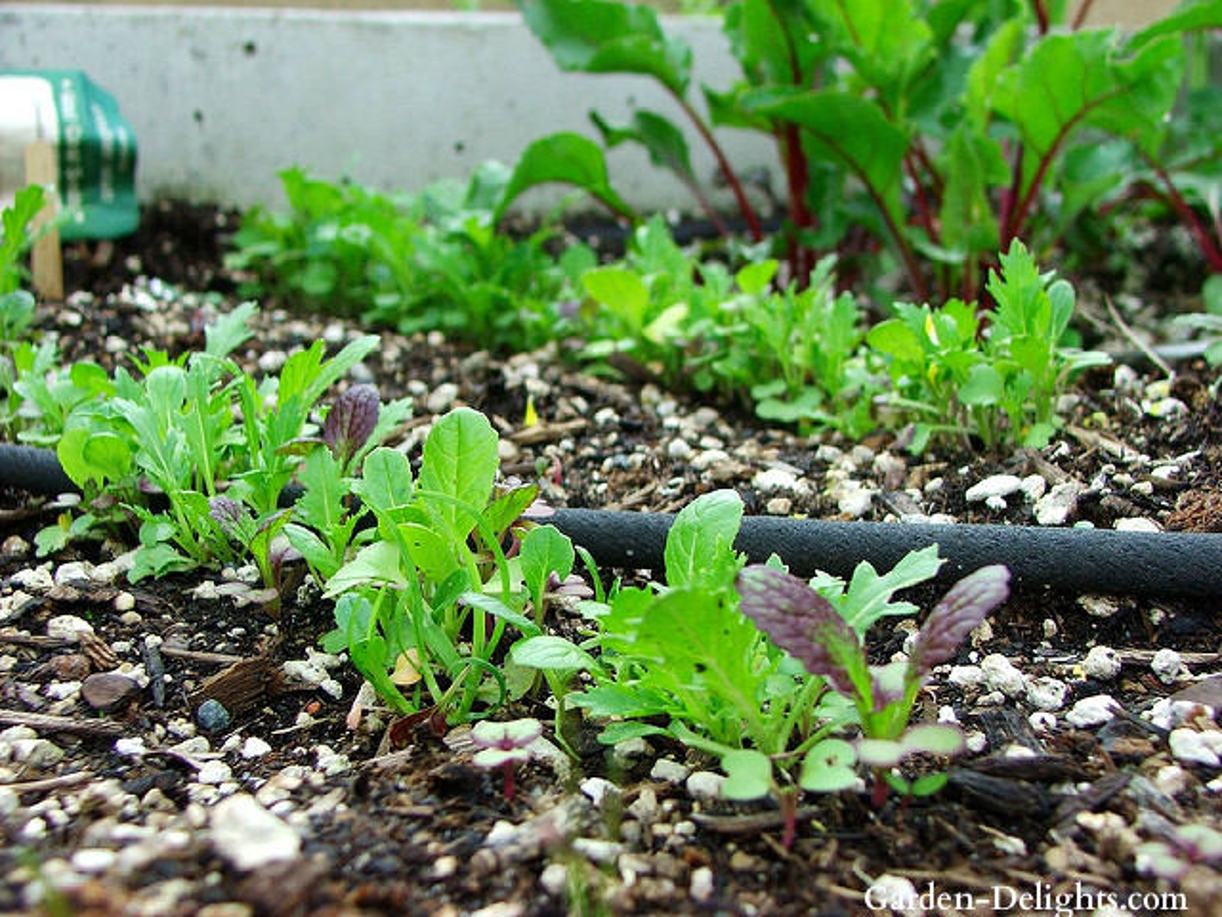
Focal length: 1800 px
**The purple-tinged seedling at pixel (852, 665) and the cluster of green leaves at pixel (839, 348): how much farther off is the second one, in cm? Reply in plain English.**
The front-to-back separation from the purple-tinged seedling at pixel (852, 665) back to the cluster of green leaves at pixel (839, 348) is 25.3 cm.

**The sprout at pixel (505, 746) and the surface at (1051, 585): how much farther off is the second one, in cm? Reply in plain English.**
The front-to-back separation from the sprout at pixel (505, 746) back to the surface at (1051, 585) is 9.5 cm.

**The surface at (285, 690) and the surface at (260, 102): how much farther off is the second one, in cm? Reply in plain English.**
The front-to-back separation from the surface at (285, 690) back to the surface at (260, 102) is 52.0 cm.

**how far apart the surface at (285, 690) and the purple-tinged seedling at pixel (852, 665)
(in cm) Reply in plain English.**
The 3D distance between the surface at (285, 690) and the purple-tinged seedling at pixel (852, 665) comes to 18.8 cm.

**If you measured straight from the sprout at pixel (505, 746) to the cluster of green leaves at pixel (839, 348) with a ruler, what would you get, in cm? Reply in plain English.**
The Euclidean distance from the sprout at pixel (505, 746) to the cluster of green leaves at pixel (839, 348) measures 30.0 cm.

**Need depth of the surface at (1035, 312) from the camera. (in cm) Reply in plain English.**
The camera is separated from the surface at (1035, 312) by 65.9 cm.

